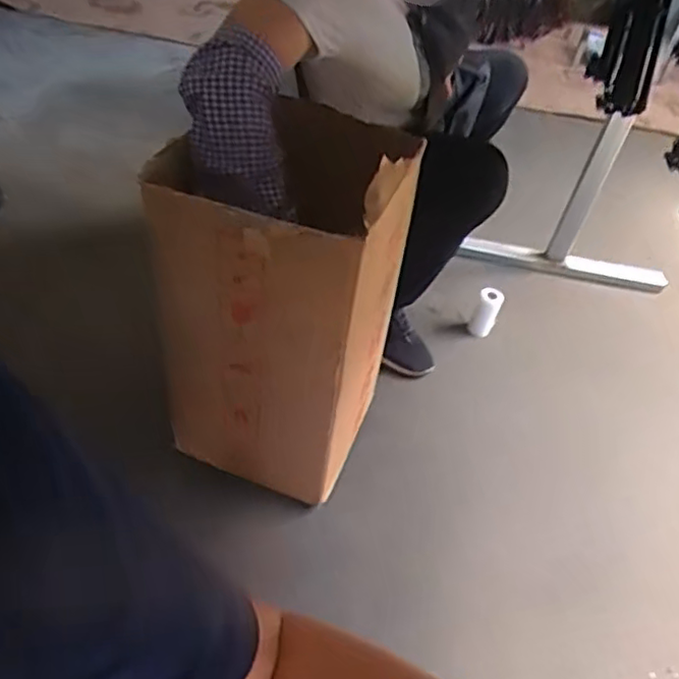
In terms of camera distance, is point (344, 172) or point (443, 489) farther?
point (443, 489)

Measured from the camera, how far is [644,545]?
1.167 m

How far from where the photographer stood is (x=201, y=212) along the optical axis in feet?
2.439

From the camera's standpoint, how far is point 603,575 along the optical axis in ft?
3.774

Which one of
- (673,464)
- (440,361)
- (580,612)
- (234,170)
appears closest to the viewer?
(234,170)

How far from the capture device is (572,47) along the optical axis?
8.239 feet

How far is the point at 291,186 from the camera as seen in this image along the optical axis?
0.927m

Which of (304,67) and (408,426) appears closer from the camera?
(304,67)

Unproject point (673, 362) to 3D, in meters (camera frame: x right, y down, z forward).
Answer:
(0.700, 0.049, 1.354)

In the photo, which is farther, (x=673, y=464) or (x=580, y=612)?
(x=673, y=464)

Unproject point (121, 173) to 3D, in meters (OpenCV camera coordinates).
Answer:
(-0.512, -0.390, 1.501)

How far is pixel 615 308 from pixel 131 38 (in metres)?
1.737

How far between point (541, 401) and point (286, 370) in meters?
0.716

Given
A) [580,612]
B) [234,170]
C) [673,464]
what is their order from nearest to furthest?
[234,170] → [580,612] → [673,464]

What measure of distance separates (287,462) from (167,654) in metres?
0.705

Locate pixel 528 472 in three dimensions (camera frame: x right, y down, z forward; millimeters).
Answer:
(380, 268, 1293)

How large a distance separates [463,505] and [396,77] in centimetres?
81.0

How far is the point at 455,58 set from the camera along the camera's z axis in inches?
41.58

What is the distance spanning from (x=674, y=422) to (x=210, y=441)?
2.995 ft

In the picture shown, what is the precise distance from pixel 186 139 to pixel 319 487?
553 millimetres

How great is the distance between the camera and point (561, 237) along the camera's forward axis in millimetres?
1563

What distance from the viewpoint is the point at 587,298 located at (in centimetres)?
163.2

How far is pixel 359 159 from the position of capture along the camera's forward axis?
0.934 meters
